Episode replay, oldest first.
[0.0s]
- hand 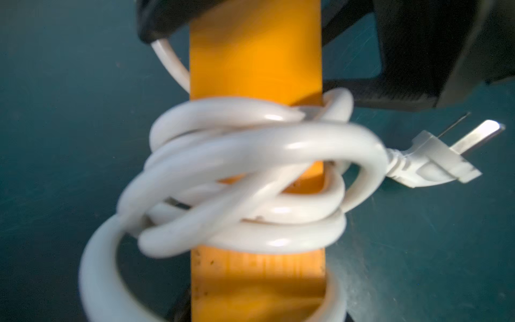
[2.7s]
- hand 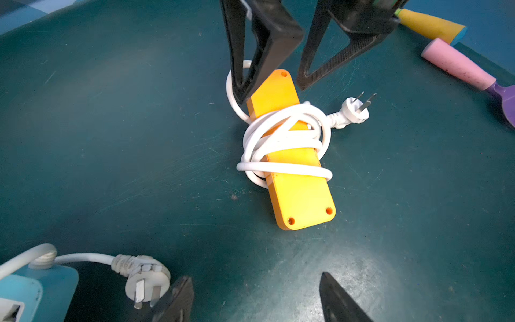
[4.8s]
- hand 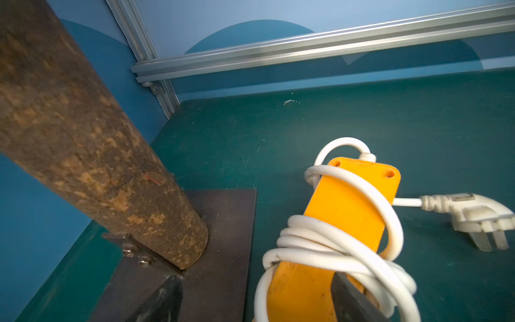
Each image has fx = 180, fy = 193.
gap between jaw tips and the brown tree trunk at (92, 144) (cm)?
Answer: 10.1 cm
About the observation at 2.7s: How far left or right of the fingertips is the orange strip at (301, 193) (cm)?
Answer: 4.2 cm right
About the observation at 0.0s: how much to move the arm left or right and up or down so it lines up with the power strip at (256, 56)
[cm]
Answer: 0.1 cm right, 9.4 cm up
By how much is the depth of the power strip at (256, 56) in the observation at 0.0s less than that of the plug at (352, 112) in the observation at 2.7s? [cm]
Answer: 15.3 cm
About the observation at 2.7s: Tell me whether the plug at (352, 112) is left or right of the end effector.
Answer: Right
